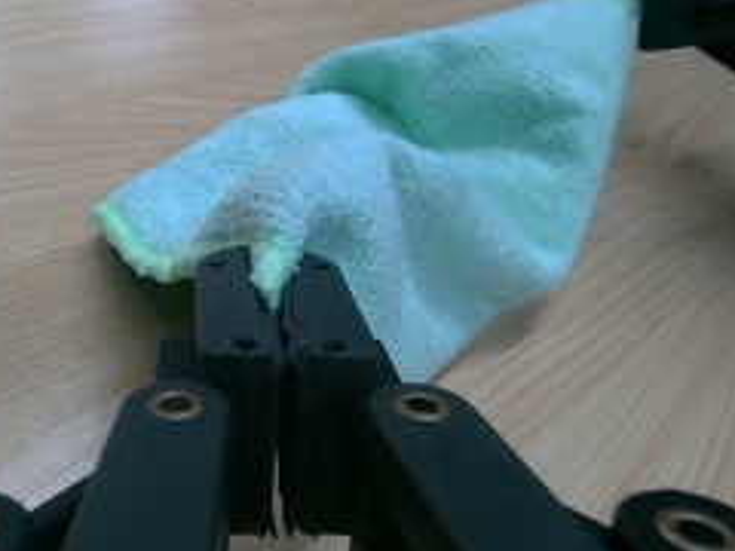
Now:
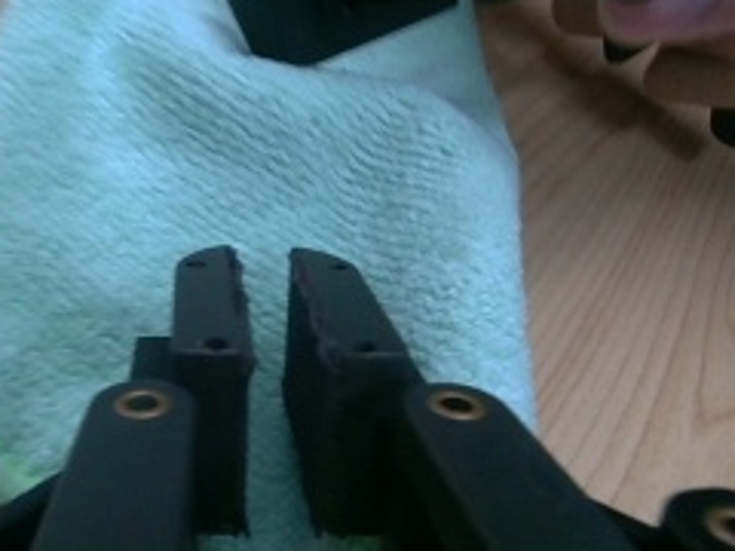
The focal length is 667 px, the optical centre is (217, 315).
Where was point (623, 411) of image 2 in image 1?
hidden
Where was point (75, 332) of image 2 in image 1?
hidden
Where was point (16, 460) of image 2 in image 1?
hidden
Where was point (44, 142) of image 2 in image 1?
hidden
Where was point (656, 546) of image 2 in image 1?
on the gripper
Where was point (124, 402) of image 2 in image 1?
on the gripper
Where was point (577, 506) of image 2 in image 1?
on the gripper
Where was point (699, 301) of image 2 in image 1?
out of view
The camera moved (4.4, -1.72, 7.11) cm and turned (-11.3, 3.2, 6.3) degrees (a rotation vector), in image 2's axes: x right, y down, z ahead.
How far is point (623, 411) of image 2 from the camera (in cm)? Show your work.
Same point in image 1: hidden, so can't triangulate
Depth by eye ≈ 13.9 cm
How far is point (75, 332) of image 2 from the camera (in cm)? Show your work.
Same point in image 1: hidden, so can't triangulate
Depth by eye ≈ 10.0 cm
